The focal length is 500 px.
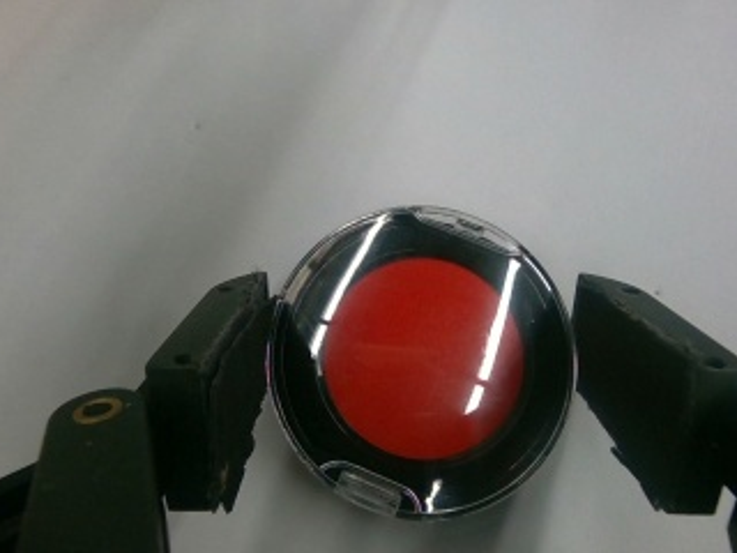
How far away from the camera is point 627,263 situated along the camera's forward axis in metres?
0.128

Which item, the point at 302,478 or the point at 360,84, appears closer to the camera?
the point at 302,478

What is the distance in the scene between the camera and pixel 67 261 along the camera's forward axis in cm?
12.8

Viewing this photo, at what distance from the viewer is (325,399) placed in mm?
86

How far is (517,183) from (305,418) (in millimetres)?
87

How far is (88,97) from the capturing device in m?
0.143

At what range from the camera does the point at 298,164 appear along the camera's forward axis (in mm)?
136

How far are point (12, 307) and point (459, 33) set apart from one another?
143 millimetres

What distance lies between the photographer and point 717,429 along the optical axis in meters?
0.064

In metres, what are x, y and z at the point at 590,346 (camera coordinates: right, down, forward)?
(0.040, 0.013, 0.089)

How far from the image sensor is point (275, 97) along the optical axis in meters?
0.143

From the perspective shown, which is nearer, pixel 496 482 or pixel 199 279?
pixel 496 482

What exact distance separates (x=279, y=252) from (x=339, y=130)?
0.039m

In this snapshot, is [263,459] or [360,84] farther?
[360,84]

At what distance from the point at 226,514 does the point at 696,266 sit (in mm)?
130

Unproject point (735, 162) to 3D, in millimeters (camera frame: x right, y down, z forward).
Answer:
(103, -32, 137)

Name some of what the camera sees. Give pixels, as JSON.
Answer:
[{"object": "clear lid", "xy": [424, 355]}]

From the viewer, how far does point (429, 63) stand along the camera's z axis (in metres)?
0.147
